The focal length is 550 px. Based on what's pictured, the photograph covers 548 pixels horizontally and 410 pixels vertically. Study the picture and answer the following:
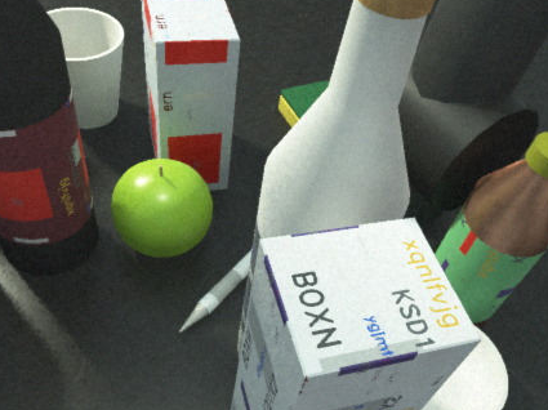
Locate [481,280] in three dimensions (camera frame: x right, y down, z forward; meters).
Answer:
(0.151, 0.055, 0.401)

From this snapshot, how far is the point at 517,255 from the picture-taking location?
375 mm

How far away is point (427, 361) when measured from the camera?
209 millimetres

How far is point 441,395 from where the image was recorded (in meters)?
0.409

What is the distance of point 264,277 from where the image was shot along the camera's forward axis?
226mm

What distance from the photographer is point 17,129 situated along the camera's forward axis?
1.092 ft

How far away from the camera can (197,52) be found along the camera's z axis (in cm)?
41.0

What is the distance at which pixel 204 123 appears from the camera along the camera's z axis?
1.511 feet

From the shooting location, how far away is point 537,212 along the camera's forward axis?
35.7 centimetres

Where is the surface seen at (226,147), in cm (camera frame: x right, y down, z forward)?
(-4.2, -5.0, 48.7)

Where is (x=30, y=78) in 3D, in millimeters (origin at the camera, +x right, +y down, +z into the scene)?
(-137, -71, 316)

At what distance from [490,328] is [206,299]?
23.8 cm

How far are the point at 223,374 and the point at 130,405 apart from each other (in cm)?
6.8

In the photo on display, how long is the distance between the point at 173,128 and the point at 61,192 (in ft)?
0.361

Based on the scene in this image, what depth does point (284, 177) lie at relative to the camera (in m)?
0.265

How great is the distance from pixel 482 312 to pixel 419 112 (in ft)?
0.539
